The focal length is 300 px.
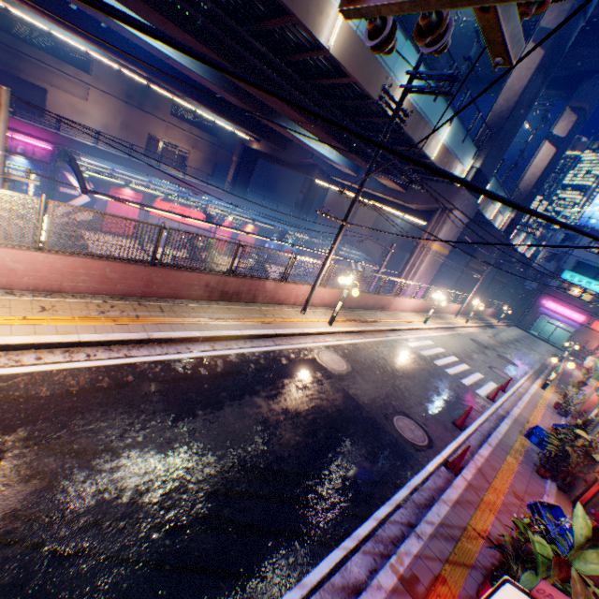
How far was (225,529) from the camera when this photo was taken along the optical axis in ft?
14.4

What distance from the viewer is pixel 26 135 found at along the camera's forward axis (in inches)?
854

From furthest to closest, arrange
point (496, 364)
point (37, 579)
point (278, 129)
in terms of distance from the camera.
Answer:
point (278, 129), point (496, 364), point (37, 579)

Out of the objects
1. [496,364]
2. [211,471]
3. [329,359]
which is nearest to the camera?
[211,471]

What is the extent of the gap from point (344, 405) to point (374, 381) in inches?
97.4

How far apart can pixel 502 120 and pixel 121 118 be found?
1763 inches

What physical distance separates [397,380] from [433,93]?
387 inches

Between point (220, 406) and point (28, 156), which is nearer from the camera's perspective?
point (220, 406)

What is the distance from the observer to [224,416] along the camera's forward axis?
6289 mm

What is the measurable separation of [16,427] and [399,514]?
22.0ft

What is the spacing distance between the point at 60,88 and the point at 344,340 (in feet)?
154

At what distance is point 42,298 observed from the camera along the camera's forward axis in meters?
6.97

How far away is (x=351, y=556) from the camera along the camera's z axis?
476cm

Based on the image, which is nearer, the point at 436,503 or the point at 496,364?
the point at 436,503

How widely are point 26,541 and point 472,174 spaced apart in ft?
86.3

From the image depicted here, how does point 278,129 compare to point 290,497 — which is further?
point 278,129

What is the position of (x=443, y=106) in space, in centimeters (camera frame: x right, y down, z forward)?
(782, -1052, 1630)

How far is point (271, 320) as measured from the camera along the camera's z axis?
11.0 metres

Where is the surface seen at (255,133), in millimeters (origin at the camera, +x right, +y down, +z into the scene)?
(-4532, -17299, 31188)

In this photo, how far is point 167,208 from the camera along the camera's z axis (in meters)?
29.9

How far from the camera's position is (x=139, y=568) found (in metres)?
3.62

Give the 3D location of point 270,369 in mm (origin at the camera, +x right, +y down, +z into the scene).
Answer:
(-839, 1984, 8523)

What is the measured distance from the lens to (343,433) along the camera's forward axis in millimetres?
7312
